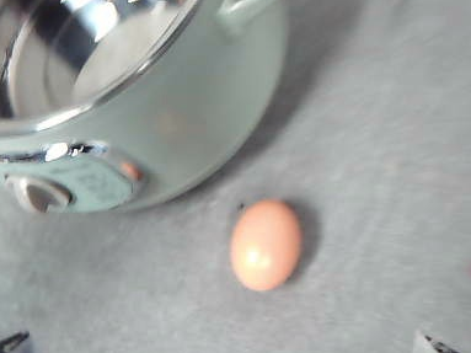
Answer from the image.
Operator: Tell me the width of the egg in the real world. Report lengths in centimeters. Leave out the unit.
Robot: 4.4
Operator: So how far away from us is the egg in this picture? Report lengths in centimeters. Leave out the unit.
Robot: 33.9
